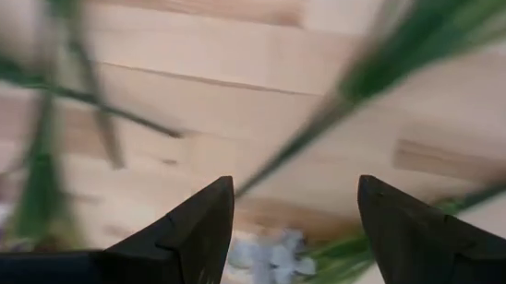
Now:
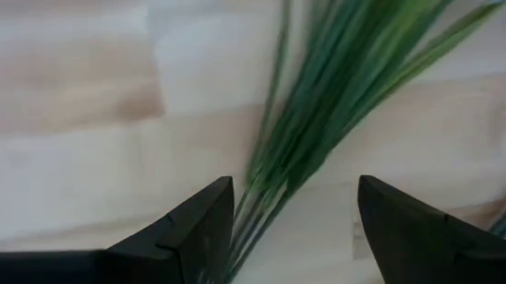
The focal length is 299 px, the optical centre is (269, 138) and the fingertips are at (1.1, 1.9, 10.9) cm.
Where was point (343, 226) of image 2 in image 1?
[388, 140]
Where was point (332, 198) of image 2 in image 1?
[391, 118]
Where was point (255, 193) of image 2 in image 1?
[341, 96]
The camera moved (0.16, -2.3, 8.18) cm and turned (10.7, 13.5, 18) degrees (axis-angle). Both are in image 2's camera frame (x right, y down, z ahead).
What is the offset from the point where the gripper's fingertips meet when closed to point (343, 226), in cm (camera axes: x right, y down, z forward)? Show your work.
Match in image 1: (388, 140)
Lens distortion: small
Corrected for the turn = (388, 140) rotated by (-10.7, -13.5, -18) degrees = (317, 169)
Parallax in y = 169 − 226 = -57 px
Pixels from centre = 169 − 138 = 31 px
Depth = (focal length × move down − pixels from centre × move ahead) ÷ parallax = (299 × (-2.3) − 31 × 8.18) ÷ (-57) = (-687.7 − 253.58) ÷ (-57) = -941.28 ÷ (-57) = 16.5 cm
Right of the camera = (x − centre x) × depth ÷ focal length = (343 − 269) × 16.5 ÷ 299 = 4.1 cm
Down from the camera = (y − centre y) × depth ÷ focal length = (226 − 138) × 16.5 ÷ 299 = 4.9 cm
Offset = (right, down, depth) − fingertips = (4.1, 4.9, 16.5) − (1.1, 1.9, 10.9) = (3.0, 3.0, 5.6) cm
Between the fingers? no
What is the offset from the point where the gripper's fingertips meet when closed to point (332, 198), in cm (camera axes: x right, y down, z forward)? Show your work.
Match in image 1: (391, 118)
Lens distortion: small
Corrected for the turn = (391, 118) rotated by (-10.7, -13.5, -18) degrees = (313, 149)
Parallax in y = 149 − 198 = -49 px
Pixels from centre = 149 − 138 = 11 px
Depth = (focal length × move down − pixels from centre × move ahead) ÷ parallax = (299 × (-2.3) − 11 × 8.18) ÷ (-49) = (-687.7 − 89.98) ÷ (-49) = -777.68 ÷ (-49) = 15.9 cm
Right of the camera = (x − centre x) × depth ÷ focal length = (332 − 269) × 15.9 ÷ 299 = 3.4 cm
Down from the camera = (y − centre y) × depth ÷ focal length = (198 − 138) × 15.9 ÷ 299 = 3.2 cm
Offset = (right, down, depth) − fingertips = (3.4, 3.2, 15.9) − (1.1, 1.9, 10.9) = (2.3, 1.3, 5.0) cm
Between the fingers? no
